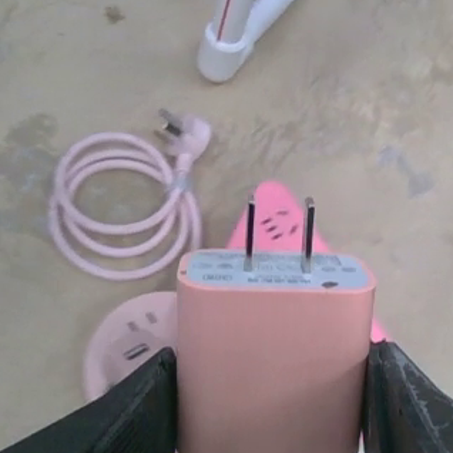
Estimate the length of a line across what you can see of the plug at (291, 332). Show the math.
Physical size ≈ 3.9 cm
Opposite edges: (178, 332), (368, 332)
Size in the image = 368 − 178 = 190 px
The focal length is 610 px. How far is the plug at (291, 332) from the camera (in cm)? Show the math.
Distance from the camera = focal length × physical size ÷ size in the image = 610 × 3.9 ÷ 190 = 12.5 cm
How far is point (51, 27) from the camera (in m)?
0.487
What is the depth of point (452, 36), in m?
0.650
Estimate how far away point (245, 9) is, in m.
0.444
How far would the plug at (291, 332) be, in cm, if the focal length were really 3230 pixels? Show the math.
Distance from the camera = focal length × physical size ÷ size in the image = 3230 × 3.9 ÷ 190 = 66.3 cm
